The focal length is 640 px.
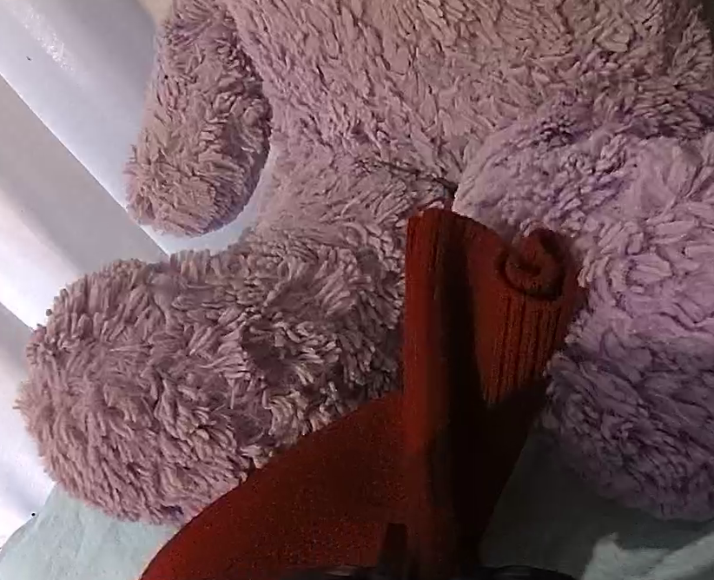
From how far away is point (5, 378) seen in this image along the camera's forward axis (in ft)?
1.14

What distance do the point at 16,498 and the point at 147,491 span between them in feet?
0.93

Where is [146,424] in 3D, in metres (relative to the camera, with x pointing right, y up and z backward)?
(-0.051, -0.031, -0.148)

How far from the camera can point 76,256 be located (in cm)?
36.9

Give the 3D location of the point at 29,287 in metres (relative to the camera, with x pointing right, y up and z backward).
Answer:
(-0.194, 0.008, -0.351)

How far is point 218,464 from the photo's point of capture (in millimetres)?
147

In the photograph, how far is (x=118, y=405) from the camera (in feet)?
0.49

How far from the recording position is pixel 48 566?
0.23 metres

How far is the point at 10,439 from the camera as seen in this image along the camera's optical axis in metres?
0.36

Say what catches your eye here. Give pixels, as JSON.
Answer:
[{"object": "ribbed cuff", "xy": [488, 294]}, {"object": "purple plush toy", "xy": [463, 58]}]

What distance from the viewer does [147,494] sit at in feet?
0.50

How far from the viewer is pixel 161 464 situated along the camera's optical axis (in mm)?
149
